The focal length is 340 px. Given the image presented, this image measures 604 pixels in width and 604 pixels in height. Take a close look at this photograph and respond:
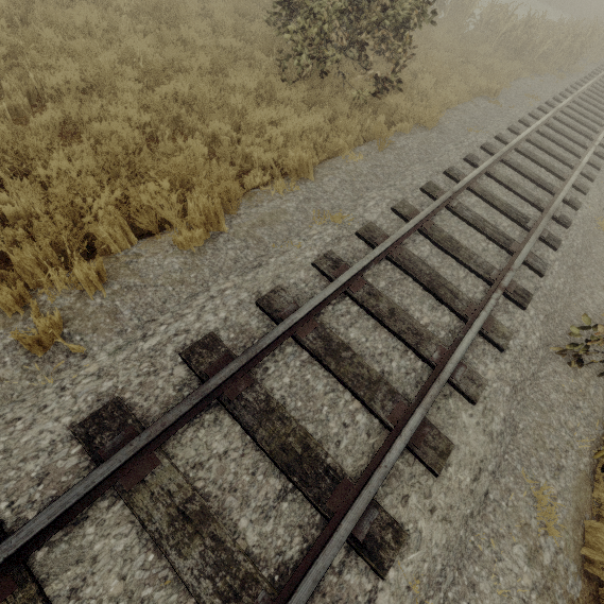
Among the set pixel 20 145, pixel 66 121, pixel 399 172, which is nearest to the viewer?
pixel 20 145

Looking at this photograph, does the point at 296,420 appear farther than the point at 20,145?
No

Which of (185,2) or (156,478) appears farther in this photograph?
(185,2)

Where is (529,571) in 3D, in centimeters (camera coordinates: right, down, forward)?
(207, 246, 312)

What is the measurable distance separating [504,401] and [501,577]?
1.70 meters

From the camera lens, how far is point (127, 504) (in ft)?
8.10

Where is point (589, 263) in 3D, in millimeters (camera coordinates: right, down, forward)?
(5493, -733, 6492)

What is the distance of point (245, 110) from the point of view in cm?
686

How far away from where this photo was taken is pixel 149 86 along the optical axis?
6523mm

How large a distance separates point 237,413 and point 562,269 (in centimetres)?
603

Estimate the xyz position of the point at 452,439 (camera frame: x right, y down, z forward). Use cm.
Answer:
(155, 141, 350)

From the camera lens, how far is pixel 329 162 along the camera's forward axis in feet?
20.8

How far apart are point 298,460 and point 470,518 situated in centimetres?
175

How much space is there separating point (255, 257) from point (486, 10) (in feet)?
69.3

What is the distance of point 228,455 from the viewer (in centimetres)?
287

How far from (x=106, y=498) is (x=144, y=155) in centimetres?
455

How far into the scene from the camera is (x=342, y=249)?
4.68 m

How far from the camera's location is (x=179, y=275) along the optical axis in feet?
12.9

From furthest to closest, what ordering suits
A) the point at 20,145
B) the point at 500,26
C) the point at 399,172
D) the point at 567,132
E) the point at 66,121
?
the point at 500,26, the point at 567,132, the point at 399,172, the point at 66,121, the point at 20,145

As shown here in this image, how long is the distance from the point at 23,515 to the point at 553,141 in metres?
12.8

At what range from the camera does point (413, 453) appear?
3.28 m

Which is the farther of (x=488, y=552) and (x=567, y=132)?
(x=567, y=132)

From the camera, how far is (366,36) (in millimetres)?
7850
